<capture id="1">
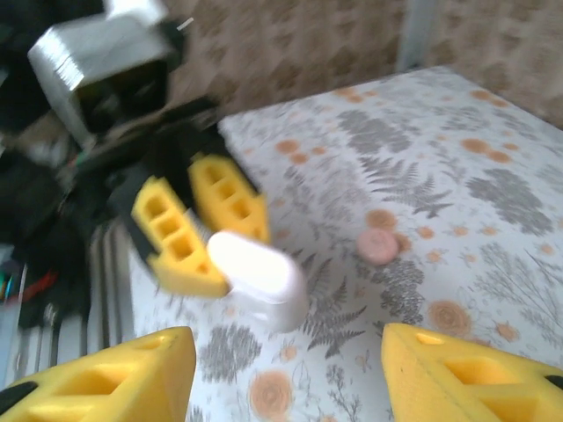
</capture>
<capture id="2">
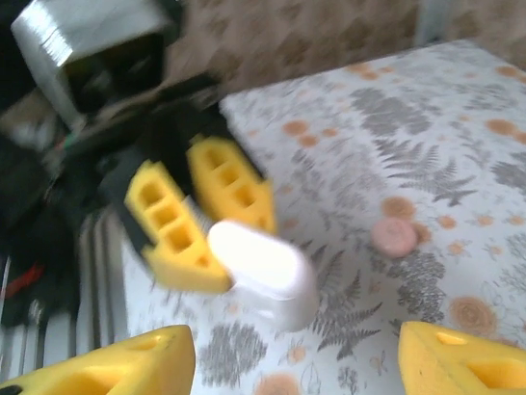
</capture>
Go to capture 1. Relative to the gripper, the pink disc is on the right.
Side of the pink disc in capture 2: right.
